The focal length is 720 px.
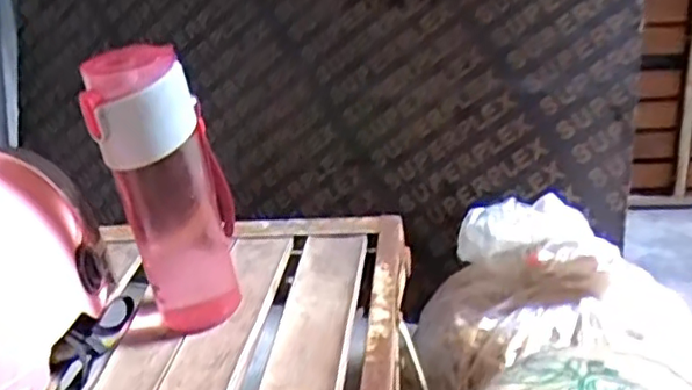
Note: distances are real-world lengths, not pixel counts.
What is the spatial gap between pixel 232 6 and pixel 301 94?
0.207 m

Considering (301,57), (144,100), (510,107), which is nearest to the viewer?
(144,100)

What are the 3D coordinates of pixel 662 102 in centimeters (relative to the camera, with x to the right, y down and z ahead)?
(74.5, -21.7, 170.3)

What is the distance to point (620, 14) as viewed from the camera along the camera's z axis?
3.804ft

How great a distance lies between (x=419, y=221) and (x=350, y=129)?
0.685 feet

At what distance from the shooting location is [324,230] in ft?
2.368

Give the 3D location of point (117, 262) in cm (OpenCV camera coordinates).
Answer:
(-22.4, 6.7, 70.9)

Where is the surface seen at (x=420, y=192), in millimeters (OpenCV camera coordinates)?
(134, -5, 1290)

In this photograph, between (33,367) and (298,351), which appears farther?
(298,351)

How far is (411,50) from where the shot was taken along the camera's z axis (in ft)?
4.297

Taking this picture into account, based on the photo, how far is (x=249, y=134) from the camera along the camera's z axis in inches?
55.78

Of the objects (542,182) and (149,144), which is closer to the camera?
(149,144)

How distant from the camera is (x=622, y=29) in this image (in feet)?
3.857

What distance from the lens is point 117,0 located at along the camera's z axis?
1498mm

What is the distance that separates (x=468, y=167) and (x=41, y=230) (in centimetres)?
83.3

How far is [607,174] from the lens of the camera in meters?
1.205

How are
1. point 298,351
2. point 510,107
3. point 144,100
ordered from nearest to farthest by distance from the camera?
1. point 144,100
2. point 298,351
3. point 510,107

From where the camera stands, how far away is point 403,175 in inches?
50.91

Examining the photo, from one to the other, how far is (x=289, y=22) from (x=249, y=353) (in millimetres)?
912

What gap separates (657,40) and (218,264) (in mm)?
1386

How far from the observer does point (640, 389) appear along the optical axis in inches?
26.05

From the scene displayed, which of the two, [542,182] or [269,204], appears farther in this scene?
[269,204]

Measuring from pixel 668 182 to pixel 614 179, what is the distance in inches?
24.92
